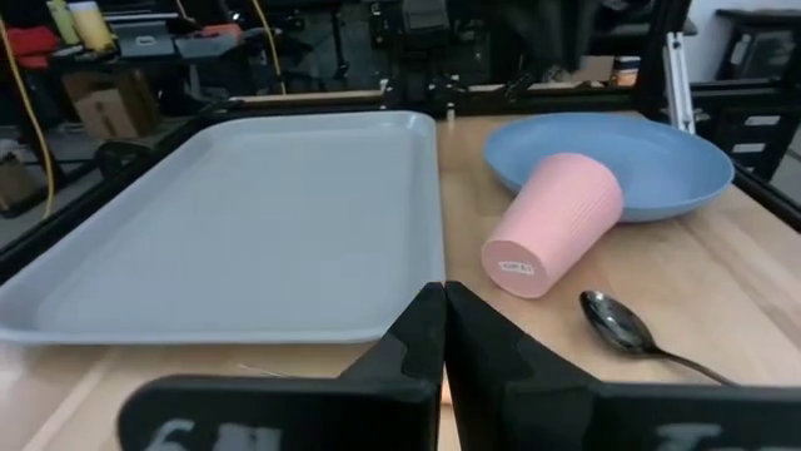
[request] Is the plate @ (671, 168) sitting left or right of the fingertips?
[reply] Right
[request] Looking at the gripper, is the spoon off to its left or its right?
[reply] Right
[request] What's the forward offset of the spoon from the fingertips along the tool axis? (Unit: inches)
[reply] 5.1 in
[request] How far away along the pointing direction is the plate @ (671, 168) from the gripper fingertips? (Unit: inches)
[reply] 13.1 in
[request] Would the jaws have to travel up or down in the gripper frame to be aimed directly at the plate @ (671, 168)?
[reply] Down
